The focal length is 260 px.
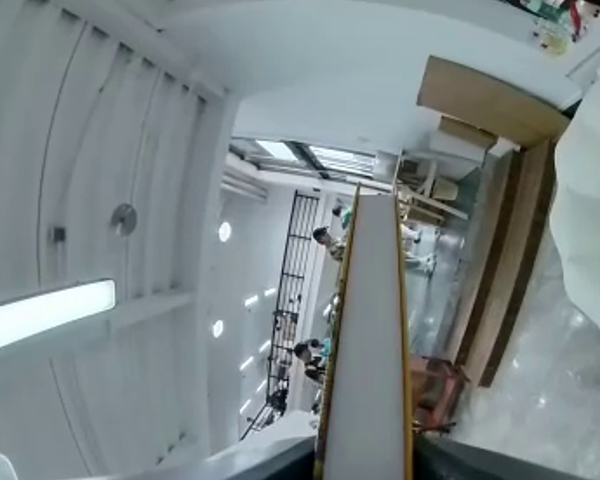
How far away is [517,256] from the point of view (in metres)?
1.421

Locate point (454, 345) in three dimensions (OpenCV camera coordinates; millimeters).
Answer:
(1283, 845, 1803)

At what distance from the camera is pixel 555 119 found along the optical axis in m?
1.231

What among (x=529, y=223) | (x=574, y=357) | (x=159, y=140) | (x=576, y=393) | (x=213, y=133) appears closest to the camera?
(x=576, y=393)

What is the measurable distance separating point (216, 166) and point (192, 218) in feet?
1.860

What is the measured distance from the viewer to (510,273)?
144.9 cm

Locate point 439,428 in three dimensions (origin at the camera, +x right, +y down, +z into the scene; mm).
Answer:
(1118, 1561, 1591)

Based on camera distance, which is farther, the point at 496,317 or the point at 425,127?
the point at 425,127

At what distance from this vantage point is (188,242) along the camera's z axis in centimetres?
277.0

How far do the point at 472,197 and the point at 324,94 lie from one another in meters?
1.759

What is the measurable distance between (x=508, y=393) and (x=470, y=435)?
1.771ft

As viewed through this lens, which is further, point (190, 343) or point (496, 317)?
point (190, 343)

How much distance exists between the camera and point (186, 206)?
278.1 cm

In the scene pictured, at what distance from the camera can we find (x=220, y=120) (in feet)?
8.992

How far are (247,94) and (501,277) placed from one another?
9.717ft

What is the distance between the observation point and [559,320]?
89.1cm

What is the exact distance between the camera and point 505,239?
1.677 metres

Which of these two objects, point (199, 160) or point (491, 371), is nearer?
point (491, 371)

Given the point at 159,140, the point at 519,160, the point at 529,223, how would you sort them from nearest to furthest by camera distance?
the point at 529,223
the point at 519,160
the point at 159,140

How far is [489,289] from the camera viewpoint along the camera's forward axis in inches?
66.09

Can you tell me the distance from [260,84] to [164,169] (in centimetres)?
115.1

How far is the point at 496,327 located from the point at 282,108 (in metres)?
3.030

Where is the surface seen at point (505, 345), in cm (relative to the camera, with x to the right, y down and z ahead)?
(137.8, 65.7, 131.1)
